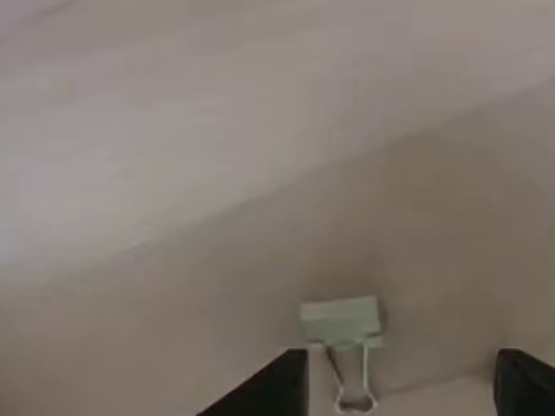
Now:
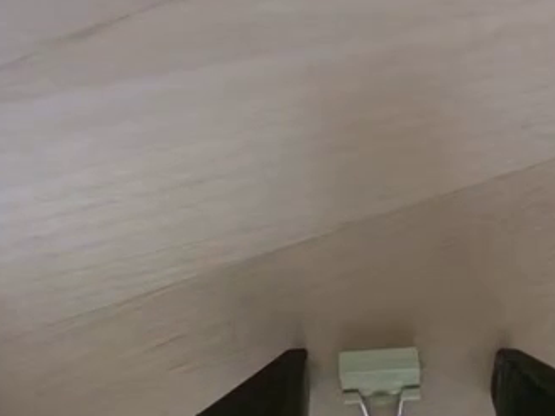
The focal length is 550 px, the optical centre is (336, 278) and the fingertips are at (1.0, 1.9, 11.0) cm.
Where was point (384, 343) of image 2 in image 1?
[349, 292]
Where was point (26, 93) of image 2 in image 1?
[2, 72]
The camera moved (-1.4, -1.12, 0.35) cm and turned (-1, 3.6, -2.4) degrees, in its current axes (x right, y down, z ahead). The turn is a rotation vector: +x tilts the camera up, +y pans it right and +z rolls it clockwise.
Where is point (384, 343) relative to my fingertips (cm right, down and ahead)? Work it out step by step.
In image 1: (349, 292)
Lens distortion: small
Corrected for the turn = (349, 292) rotated by (1, -3.6, 2.4) degrees = (314, 282)
Disparity in x = 314 - 384 = -70 px
Pixels from centre = 314 - 336 = -22 px
Depth = (focal length * move right - pixels from centre * move ahead) / disparity = (550 * (-1.4) - (-22) * 0.35) / (-70) = (-770 - (-7.7)) / (-70) = -762.3 / (-70) = 10.9 cm
Right of the camera = (x - centre x) * depth / focal length = (384 - 336) * 10.9 / 550 = 1.0 cm
Down from the camera = (y - centre y) * depth / focal length = (343 - 278) * 10.9 / 550 = 1.3 cm
From the fingertips = (right, down, depth) - fingertips = (1.0, 1.3, 10.9) - (1.0, 1.9, 11.0) = (0.0, -0.6, -0.1) cm
Would the fingertips close on that exact spot? yes
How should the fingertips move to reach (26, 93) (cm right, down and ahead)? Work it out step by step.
In image 1: (2, 72)
Lens distortion: small
Corrected for the turn = (2, 72) rotated by (1, -3.6, 2.4) degrees = (-40, 37)
Disparity in x = -40 - 26 = -66 px
Pixels from centre = -40 - 336 = -376 px
Depth = (focal length * move right - pixels from centre * move ahead) / disparity = (550 * (-1.4) - (-376) * 0.35) / (-66) = (-770 - (-131.6)) / (-66) = -638.4 / (-66) = 9.7 cm
Right of the camera = (x - centre x) * depth / focal length = (26 - 336) * 9.7 / 550 = -5.5 cm
Down from the camera = (y - centre y) * depth / focal length = (93 - 278) * 9.7 / 550 = -3.3 cm
From the fingertips = (right, down, depth) - fingertips = (-5.5, -3.3, 9.7) - (1.0, 1.9, 11.0) = (-6.5, -5.2, -1.3) cm
Would the fingertips close on that exact spot? no
